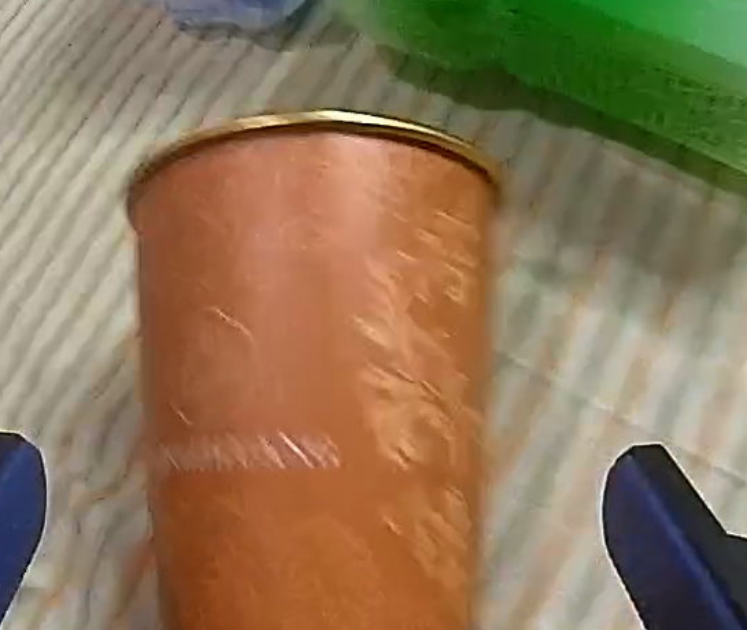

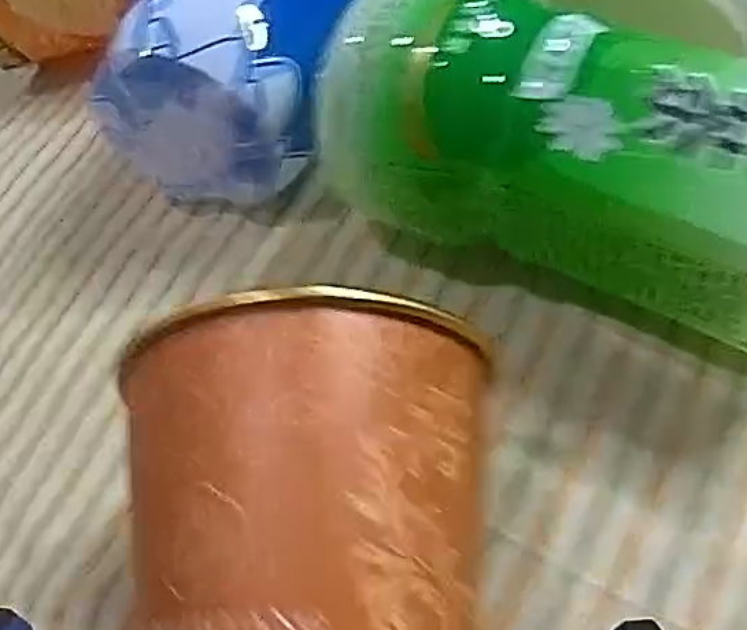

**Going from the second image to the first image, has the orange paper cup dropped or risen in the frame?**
risen

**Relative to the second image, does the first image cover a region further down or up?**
down

